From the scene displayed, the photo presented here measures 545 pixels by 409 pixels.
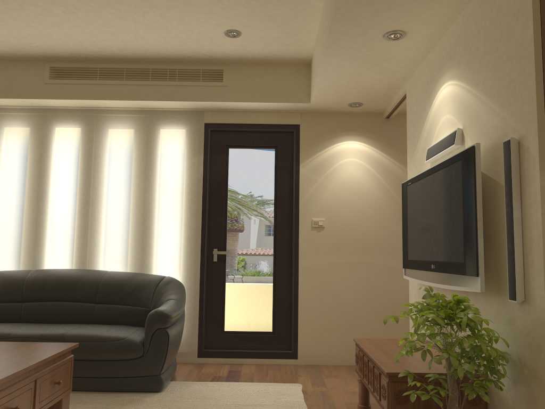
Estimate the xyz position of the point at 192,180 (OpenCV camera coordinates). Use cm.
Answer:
(-83, -25, 491)

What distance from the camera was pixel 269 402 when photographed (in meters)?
3.51

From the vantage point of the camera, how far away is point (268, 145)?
4995 millimetres

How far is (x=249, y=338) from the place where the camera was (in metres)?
4.79

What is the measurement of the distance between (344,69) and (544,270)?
93.1 inches

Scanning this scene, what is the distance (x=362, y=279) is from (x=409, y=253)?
135 cm

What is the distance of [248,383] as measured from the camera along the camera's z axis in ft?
13.1

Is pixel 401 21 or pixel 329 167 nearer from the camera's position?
pixel 401 21

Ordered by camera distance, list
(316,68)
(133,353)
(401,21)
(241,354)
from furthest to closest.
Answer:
(241,354) > (316,68) > (133,353) > (401,21)

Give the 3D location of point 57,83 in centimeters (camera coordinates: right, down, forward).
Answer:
(-215, -121, 472)

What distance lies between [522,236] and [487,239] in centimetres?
35

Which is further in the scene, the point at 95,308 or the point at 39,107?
the point at 39,107

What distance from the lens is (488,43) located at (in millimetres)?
2536

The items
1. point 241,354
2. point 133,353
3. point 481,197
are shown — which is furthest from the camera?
point 241,354

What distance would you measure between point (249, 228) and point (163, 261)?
949 millimetres

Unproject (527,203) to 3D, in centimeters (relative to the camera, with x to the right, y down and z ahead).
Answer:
(115, -1, 213)

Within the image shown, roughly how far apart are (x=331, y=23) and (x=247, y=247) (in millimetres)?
2542

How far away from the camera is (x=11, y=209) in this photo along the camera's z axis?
4876 mm

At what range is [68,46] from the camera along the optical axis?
4.40m

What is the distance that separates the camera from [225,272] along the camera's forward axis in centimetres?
487

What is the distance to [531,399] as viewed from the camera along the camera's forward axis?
2068 mm

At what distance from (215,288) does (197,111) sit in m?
1.86

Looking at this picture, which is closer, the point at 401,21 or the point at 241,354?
the point at 401,21
